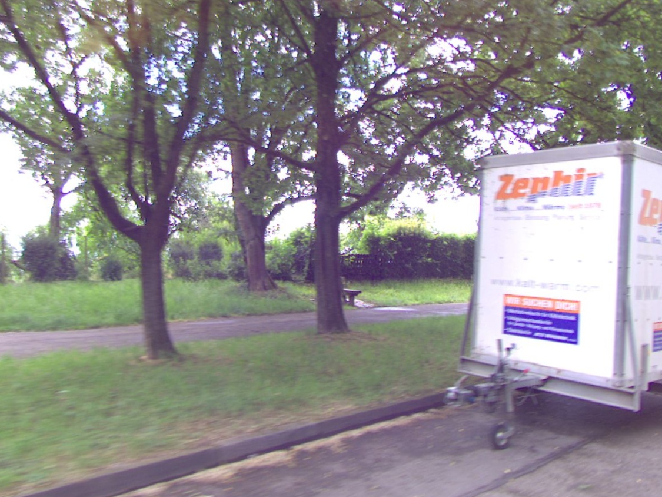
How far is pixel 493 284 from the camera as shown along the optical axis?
5815mm

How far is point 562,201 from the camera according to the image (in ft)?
17.6

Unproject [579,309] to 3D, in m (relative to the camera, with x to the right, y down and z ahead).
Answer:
(2.07, 0.50, 5.21)

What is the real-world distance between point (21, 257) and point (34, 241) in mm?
677

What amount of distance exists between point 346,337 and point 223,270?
12.9 m

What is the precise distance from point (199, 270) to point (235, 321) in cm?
788

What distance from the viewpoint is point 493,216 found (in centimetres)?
586

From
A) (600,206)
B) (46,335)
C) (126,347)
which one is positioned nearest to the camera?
(600,206)

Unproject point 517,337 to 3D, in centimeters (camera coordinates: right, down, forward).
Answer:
(169, 79, 561)

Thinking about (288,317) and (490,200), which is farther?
(288,317)

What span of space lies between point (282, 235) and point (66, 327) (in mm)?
11753

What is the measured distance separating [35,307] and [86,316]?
169cm

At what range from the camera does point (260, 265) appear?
58.1 ft

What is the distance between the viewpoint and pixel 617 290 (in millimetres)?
5026

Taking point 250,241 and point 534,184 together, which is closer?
point 534,184

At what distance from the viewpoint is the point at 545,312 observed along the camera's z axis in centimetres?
543

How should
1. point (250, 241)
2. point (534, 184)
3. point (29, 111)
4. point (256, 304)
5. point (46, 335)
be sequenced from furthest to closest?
point (250, 241) > point (256, 304) > point (46, 335) > point (29, 111) > point (534, 184)

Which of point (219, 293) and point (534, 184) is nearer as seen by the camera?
point (534, 184)

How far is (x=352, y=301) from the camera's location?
1869cm

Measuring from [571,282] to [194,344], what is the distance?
5303 mm

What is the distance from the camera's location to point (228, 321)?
13.1m

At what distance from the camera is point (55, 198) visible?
21.7 meters

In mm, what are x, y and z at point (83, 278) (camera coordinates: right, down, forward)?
(-8165, 958, 18439)
